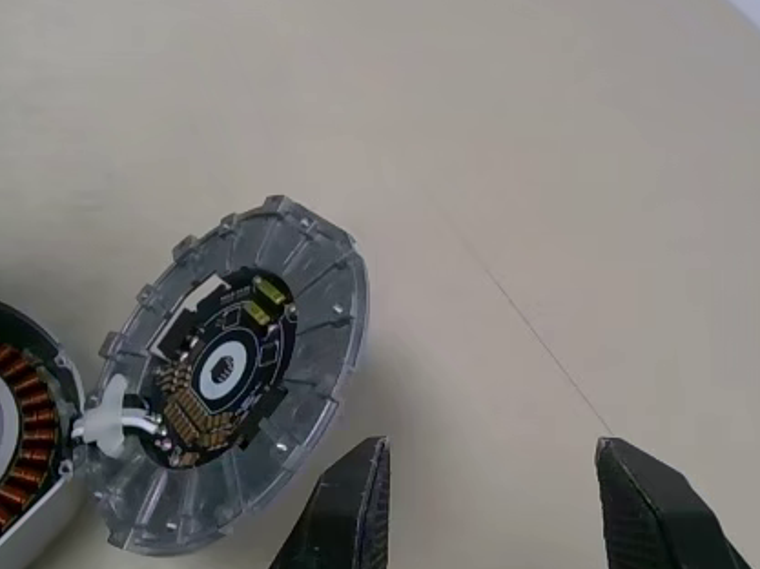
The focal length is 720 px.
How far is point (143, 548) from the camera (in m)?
0.15
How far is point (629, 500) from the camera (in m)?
0.09
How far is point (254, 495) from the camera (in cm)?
13.1
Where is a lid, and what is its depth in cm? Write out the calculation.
Position in the image: (230, 365)
Opposite edges: (110, 532), (331, 224)
Span in the image = √((331 − 110)² + (532 − 224)²) = 379 px
Real span ≈ 8.8 cm
Distance from the camera = focal length × real span / span in the image = 720 × 8.8 / 379 = 16.7 cm
